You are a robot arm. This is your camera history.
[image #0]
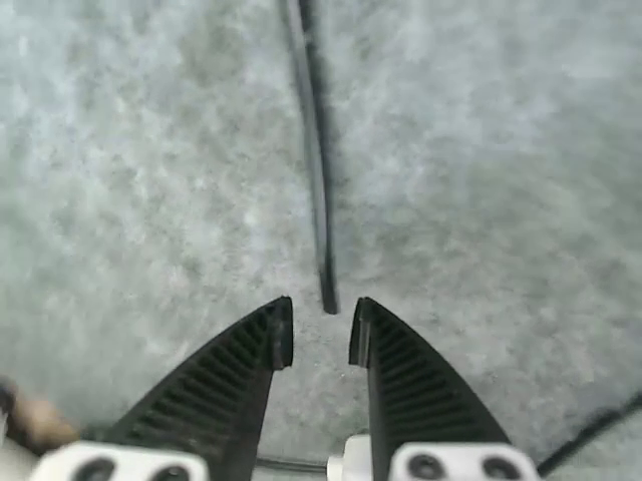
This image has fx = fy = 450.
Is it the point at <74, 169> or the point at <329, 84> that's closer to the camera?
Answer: point at <329, 84>
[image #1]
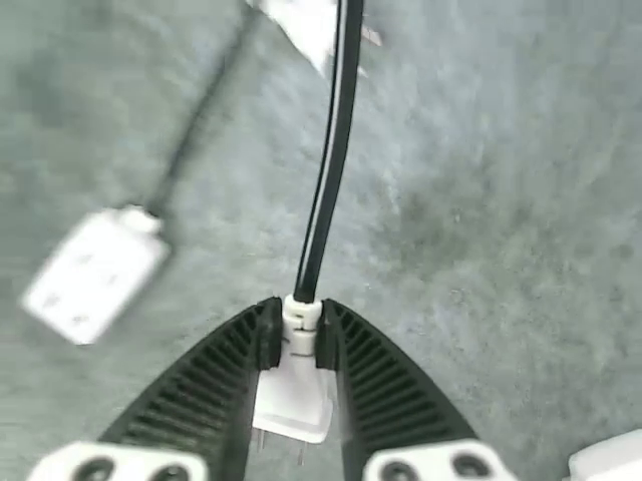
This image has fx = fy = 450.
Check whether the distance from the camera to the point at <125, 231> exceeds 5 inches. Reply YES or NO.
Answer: YES
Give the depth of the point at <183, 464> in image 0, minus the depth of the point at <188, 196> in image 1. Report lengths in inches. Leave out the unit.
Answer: -4.7
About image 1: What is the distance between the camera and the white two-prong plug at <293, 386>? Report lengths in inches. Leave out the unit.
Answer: 5.3
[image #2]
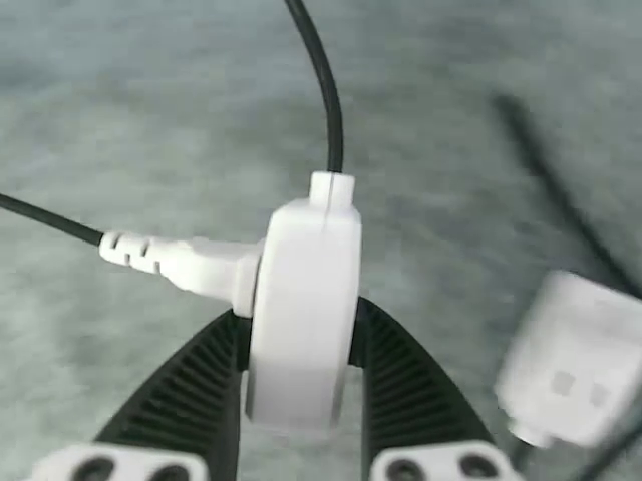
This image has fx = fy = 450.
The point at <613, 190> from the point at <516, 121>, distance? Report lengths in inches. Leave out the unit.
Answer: 1.6
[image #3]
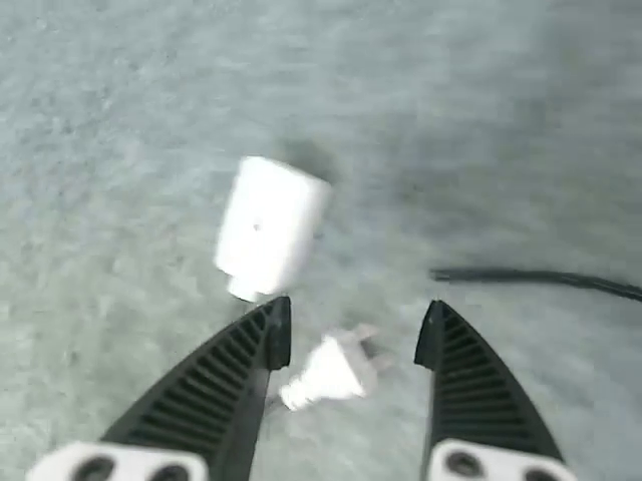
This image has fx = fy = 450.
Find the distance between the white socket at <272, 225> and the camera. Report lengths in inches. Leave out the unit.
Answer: 6.9
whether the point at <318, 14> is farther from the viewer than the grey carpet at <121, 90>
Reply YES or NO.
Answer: NO
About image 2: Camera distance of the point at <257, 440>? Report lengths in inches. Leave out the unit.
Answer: 6.6
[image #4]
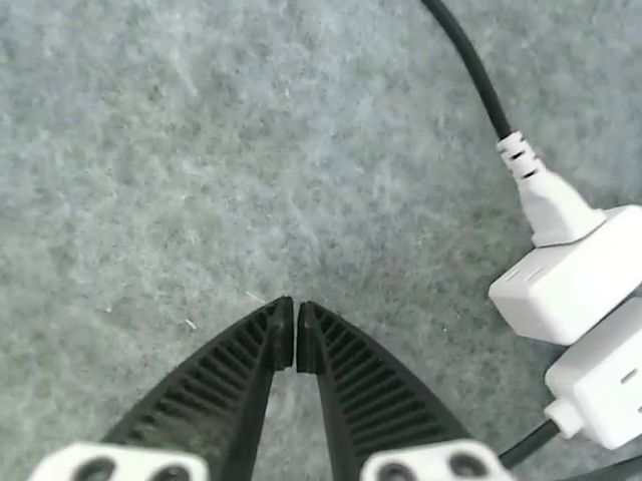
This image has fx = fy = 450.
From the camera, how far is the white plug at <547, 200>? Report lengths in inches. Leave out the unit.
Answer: 5.7
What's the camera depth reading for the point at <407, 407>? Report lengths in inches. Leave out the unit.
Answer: 3.5
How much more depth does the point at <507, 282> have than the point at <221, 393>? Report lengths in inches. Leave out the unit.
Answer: 2.4
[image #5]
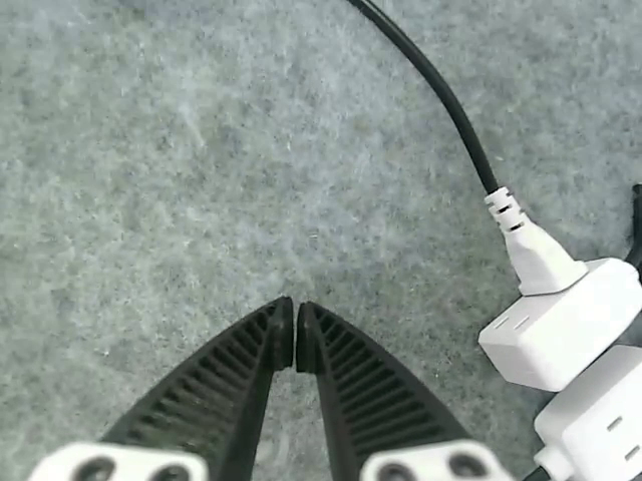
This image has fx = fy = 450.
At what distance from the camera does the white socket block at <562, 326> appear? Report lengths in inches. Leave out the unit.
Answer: 5.7
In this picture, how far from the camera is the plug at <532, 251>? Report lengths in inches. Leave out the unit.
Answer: 6.1
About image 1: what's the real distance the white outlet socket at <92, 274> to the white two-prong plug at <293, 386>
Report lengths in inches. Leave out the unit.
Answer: 3.7
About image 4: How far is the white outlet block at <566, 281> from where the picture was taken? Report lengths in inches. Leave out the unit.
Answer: 5.4
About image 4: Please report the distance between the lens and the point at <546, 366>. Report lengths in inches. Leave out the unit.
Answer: 6.5
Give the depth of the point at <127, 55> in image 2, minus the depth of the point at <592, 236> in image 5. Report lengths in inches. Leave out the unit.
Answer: -1.1
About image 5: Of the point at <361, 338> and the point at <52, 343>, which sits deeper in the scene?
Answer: point at <52, 343>
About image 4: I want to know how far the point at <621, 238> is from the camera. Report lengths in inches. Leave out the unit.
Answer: 5.5
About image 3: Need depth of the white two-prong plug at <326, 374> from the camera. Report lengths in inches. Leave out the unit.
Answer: 6.9
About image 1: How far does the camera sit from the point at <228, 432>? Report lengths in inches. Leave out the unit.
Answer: 3.3
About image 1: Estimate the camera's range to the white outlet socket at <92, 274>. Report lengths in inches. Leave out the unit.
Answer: 6.9
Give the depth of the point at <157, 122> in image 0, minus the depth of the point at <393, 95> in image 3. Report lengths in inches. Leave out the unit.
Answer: -2.7
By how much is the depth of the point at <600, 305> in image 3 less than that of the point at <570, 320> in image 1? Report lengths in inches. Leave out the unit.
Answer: 2.1
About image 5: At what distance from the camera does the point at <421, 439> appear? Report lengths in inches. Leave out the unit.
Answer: 3.1
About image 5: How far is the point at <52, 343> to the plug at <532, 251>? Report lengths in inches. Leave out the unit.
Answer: 6.2
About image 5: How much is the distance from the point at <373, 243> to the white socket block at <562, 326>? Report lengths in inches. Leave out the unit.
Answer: 2.6
